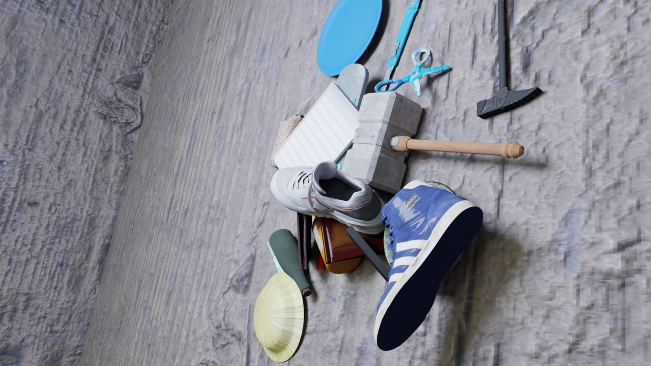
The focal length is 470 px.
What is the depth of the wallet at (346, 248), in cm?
81.2
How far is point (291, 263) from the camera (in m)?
0.94
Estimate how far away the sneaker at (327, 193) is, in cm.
79.2
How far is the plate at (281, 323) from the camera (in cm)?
98.2
